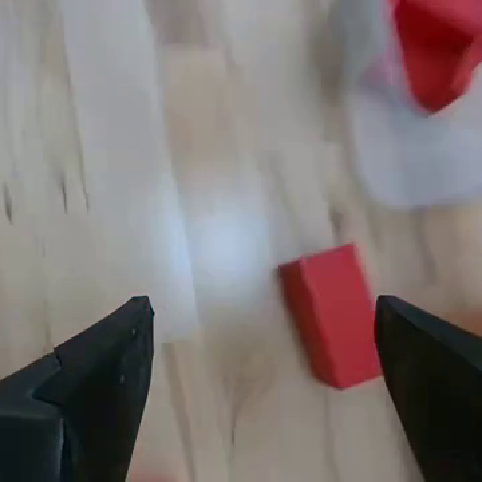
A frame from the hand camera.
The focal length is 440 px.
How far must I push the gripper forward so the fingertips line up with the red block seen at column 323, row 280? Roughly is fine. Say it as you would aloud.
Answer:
eighty-one millimetres
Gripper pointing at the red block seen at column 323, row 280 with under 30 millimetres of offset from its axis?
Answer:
no
